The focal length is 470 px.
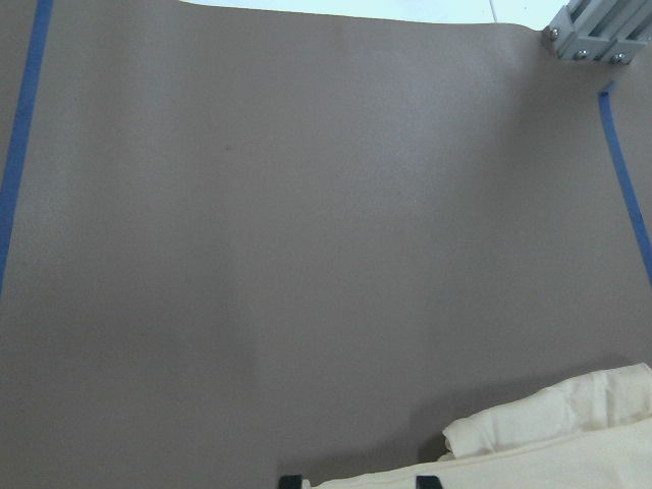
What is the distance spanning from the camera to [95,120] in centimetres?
28.7

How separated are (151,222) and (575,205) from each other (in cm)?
27.4

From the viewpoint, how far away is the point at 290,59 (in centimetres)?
32.7

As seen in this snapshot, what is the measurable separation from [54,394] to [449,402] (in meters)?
0.203

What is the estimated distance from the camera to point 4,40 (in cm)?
29.7

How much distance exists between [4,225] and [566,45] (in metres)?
0.395

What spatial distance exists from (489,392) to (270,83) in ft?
0.777

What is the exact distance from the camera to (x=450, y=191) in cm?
31.0

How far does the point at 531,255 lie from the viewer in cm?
30.2

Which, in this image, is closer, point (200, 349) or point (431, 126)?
point (200, 349)

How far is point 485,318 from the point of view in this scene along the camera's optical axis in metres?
0.282

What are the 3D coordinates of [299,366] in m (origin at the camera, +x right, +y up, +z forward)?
(-0.015, -0.064, 0.254)

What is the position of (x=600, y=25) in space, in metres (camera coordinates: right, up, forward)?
(0.198, 0.160, 0.341)

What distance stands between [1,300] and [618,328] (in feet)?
1.157

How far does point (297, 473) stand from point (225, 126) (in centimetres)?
20.5

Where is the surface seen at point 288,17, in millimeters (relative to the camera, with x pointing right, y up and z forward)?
(-27, 165, 341)

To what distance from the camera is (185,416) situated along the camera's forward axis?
9.31 inches

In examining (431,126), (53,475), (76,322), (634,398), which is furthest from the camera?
(431,126)

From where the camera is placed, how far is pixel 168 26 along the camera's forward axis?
1.051 feet

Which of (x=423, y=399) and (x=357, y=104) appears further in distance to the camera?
(x=357, y=104)

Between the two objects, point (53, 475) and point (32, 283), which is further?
point (32, 283)

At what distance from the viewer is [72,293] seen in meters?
0.249

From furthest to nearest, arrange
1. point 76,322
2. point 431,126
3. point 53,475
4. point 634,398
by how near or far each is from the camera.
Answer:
point 431,126 > point 634,398 > point 76,322 > point 53,475
